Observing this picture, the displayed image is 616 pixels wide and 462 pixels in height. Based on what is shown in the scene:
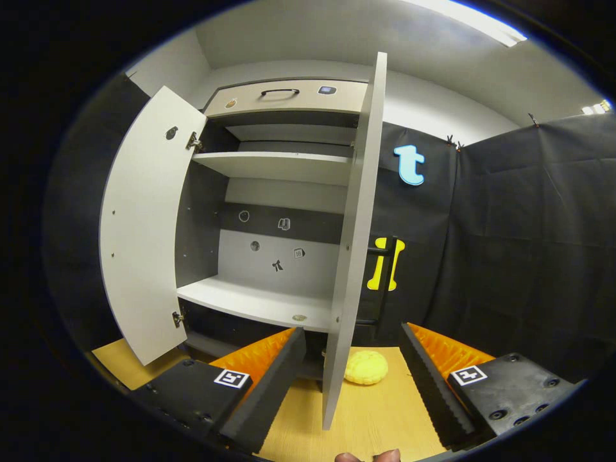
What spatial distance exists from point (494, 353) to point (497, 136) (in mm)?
1278

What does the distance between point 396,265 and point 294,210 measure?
69.9 centimetres

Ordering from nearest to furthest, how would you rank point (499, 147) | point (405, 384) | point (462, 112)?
point (405, 384)
point (499, 147)
point (462, 112)

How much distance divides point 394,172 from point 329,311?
0.943 m

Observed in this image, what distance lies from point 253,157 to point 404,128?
3.669 ft

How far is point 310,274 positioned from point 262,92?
741 mm

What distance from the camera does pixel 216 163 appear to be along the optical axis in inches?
22.50

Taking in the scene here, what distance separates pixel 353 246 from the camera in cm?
19.5

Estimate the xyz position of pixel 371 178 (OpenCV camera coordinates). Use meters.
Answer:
(0.062, -0.061, 0.193)

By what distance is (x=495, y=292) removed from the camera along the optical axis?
0.586 metres

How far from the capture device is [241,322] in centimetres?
68.6

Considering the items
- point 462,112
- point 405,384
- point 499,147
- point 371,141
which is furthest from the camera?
point 462,112

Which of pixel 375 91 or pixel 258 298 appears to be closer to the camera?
pixel 375 91

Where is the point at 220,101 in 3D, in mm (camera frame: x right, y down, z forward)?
(-307, -457, 489)

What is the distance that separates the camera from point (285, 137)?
2.295 feet

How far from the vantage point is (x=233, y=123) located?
1.858 feet

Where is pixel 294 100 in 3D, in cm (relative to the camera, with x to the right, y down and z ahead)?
(-5.8, -40.9, 46.7)

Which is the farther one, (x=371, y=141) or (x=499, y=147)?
(x=499, y=147)

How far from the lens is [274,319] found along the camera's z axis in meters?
0.498

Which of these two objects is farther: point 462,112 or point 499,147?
point 462,112

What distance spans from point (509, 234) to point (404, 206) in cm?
61.8

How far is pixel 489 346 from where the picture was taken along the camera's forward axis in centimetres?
49.8

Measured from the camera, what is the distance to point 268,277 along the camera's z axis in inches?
31.44
